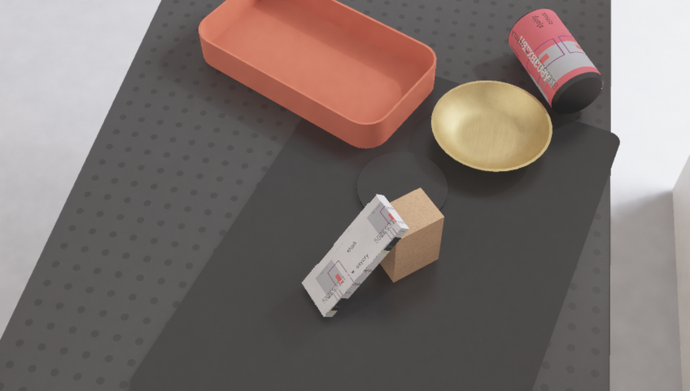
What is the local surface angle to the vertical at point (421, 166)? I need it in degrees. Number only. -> 90
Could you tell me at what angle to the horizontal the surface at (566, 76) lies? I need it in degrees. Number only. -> 31
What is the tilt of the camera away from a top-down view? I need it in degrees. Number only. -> 36
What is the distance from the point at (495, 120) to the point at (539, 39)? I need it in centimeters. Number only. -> 10.9
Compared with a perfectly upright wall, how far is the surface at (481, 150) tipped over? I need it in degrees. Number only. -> 90
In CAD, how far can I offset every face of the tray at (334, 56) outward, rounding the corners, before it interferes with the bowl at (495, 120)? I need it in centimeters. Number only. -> 2.7
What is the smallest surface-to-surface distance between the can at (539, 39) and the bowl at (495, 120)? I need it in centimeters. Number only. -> 1.0
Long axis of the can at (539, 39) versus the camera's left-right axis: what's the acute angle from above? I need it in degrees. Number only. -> 71
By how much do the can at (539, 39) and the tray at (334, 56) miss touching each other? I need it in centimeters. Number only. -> 10.0
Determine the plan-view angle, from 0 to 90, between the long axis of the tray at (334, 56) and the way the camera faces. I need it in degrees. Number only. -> 52
